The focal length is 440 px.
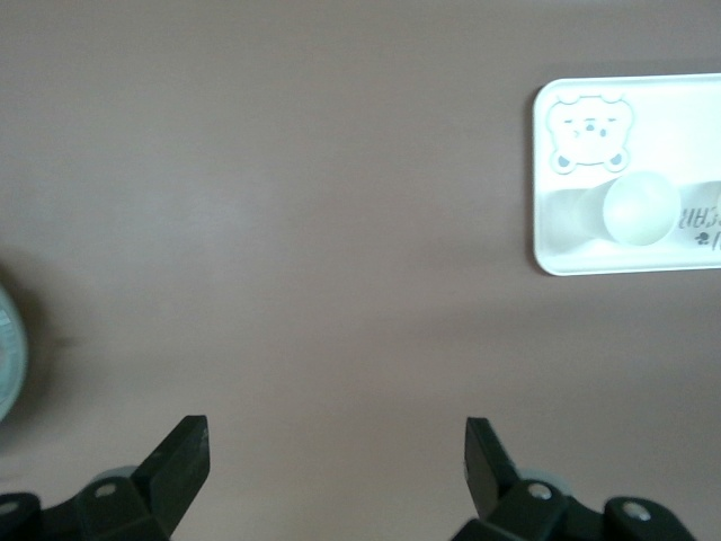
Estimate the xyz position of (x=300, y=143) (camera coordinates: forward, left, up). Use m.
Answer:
(0.496, 0.073, 0.150)

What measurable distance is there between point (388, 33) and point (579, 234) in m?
0.320

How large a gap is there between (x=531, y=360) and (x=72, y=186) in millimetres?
573

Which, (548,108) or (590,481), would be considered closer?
(548,108)

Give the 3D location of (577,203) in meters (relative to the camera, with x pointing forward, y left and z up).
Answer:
(0.508, -0.249, 0.084)

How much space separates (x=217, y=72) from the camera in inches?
19.11

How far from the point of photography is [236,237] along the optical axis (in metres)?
0.504

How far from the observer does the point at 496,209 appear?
0.509 metres

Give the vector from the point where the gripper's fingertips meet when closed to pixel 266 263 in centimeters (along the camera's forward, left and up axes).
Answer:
(34.4, 10.3, 7.6)

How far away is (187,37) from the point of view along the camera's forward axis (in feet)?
1.577

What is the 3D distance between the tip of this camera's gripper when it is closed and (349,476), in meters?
0.415

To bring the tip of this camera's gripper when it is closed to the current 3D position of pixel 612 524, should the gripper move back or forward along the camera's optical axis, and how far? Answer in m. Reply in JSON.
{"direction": "back", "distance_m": 0.071}

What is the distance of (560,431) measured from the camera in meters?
0.537

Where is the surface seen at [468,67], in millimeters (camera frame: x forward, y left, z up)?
(492, -118, 236)

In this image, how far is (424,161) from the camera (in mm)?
501

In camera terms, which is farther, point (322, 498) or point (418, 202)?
point (322, 498)

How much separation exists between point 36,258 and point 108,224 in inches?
3.68

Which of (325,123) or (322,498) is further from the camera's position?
(322,498)

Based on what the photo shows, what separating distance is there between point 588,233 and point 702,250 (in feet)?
0.498

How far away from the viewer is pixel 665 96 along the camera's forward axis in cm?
49.9

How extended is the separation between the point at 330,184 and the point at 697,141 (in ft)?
1.416

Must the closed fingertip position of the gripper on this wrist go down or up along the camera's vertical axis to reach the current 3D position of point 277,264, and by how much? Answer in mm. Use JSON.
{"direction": "up", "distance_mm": 75}

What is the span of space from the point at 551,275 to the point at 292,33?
407 millimetres

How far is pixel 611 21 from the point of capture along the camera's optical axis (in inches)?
19.34

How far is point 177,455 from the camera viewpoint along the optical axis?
127 mm
